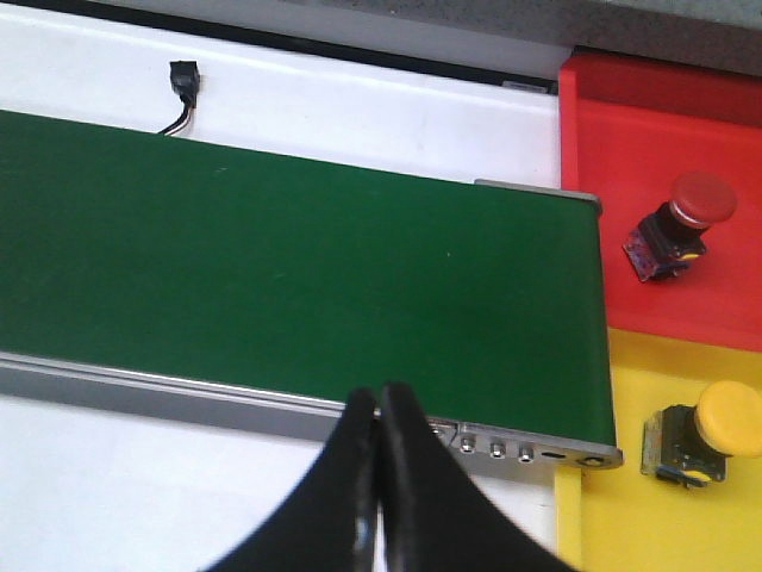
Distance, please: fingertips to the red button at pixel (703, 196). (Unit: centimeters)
31.8
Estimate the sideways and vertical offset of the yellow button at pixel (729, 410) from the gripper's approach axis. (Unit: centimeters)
16.6 right / 9.2 down
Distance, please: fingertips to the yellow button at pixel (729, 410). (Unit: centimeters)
24.1
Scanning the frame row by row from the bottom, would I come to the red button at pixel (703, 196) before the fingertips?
no
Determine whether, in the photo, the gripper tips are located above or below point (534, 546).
above
